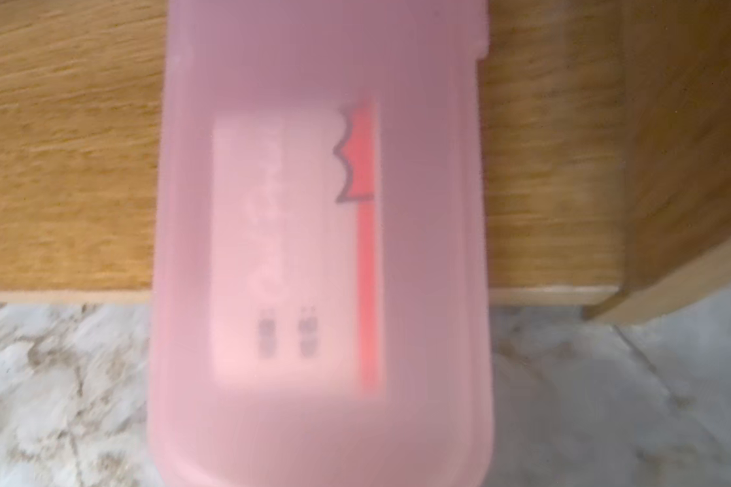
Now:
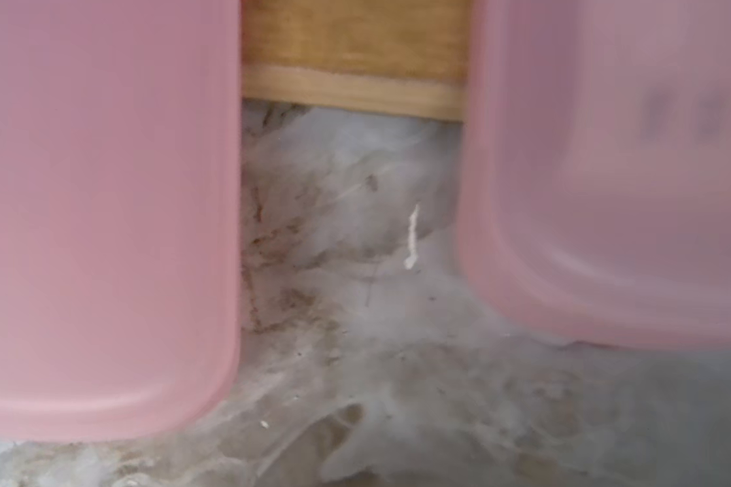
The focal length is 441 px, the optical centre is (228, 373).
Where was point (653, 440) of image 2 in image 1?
out of view
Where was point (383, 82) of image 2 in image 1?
[125, 293]
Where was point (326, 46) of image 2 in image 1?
[84, 269]
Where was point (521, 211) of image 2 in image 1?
[173, 431]
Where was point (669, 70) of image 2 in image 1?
[276, 298]
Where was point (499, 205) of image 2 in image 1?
[159, 426]
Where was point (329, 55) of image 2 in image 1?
[86, 277]
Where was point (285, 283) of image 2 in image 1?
[100, 448]
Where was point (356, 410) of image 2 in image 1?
out of view
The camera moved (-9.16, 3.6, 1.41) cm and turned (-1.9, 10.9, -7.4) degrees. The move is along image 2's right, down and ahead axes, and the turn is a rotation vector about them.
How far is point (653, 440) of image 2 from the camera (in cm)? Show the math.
In image 1: out of view, so can't triangulate
Depth ≈ 11.1 cm
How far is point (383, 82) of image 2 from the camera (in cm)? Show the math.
In image 1: (125, 293)
Lens distortion: small, but non-square pixels can throw off triangulation
Depth ≈ 11.1 cm
